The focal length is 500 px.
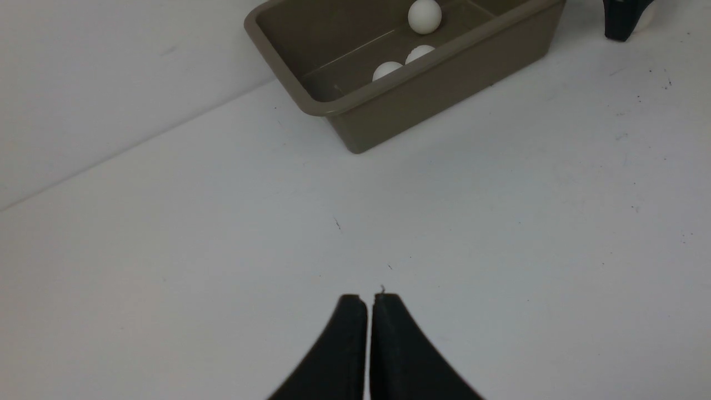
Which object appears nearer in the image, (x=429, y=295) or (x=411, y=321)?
(x=411, y=321)

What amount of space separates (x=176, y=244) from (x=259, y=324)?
0.137 m

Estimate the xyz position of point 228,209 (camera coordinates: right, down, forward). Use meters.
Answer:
(-0.129, 0.004, 0.502)

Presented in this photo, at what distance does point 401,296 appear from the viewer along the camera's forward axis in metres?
0.396

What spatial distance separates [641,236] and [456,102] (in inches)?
8.60

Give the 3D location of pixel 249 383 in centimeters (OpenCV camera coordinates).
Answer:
(-8.2, 13.4, 37.9)

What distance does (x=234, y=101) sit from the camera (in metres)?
0.616

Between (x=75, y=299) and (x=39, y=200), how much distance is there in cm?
17.5

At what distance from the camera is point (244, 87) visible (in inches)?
24.39

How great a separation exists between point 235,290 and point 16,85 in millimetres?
314

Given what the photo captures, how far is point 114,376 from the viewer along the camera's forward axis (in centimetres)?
41.0

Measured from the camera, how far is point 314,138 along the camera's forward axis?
1.773 feet

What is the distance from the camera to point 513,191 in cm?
43.8

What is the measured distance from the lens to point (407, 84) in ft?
1.469

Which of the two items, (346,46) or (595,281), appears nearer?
(595,281)

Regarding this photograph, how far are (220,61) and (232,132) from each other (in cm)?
8.5

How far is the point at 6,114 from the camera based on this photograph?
0.520 meters

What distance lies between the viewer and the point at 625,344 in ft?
1.109

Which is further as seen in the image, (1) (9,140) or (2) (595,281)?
(1) (9,140)

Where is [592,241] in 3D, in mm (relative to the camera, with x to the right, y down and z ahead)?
(183, 27, 391)

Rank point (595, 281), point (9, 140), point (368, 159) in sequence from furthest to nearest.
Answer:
point (9, 140) → point (368, 159) → point (595, 281)

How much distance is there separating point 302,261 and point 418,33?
33.4cm

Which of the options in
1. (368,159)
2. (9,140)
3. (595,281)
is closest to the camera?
(595,281)
